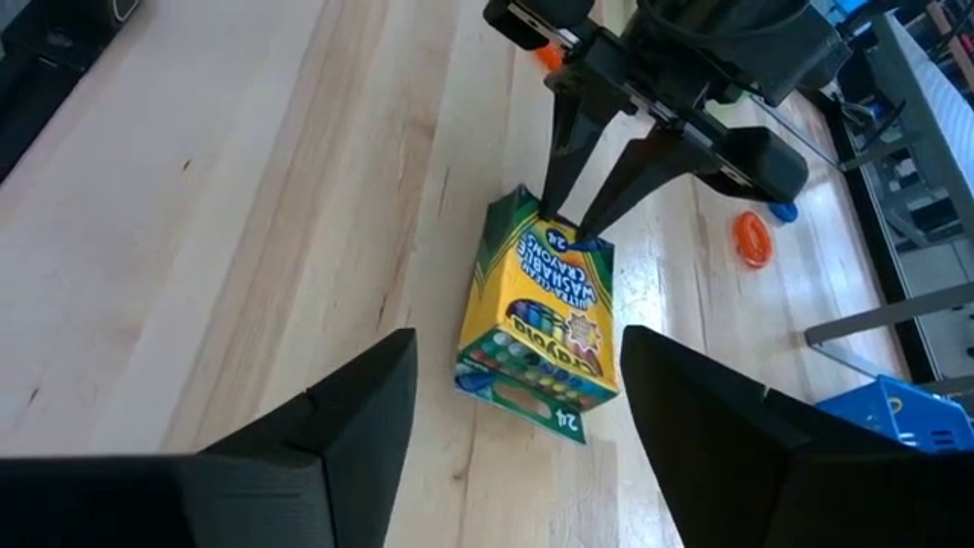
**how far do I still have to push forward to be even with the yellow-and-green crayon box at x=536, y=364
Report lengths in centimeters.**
9.3 centimeters from the fingertips.

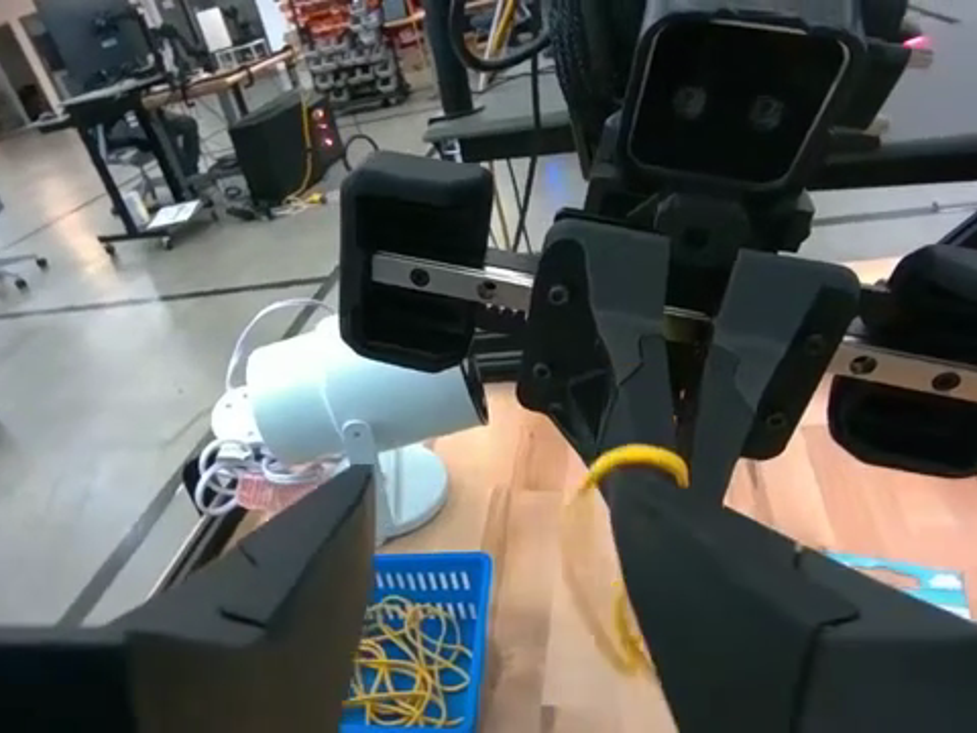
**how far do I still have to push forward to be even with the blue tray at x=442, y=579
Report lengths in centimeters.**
24.5 centimeters from the fingertips.

